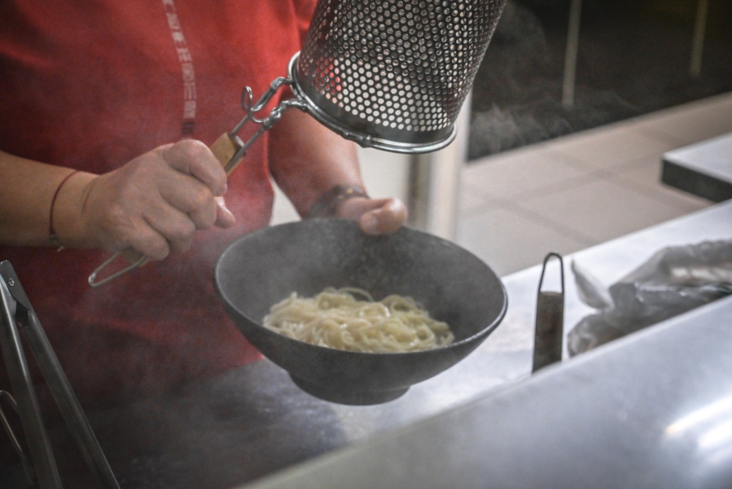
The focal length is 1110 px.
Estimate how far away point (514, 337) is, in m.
0.986
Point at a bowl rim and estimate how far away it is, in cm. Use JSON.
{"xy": [363, 354], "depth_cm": 74.3}
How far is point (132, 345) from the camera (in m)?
0.961
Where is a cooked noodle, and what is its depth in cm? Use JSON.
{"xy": [358, 322], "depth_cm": 91.7}
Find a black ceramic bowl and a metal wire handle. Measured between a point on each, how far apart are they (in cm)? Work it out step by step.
Black ceramic bowl: pixel (371, 272), depth: about 96.8 cm
Metal wire handle: pixel (224, 162), depth: about 75.1 cm
Offset across the image: about 12.9 cm
Depth offset = 96.8 - 75.1 = 21.7 cm
Distance = sqrt(offset across the image^2 + depth offset^2) = sqrt(12.9^2 + 21.7^2) = 25.2 cm
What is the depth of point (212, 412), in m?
0.865
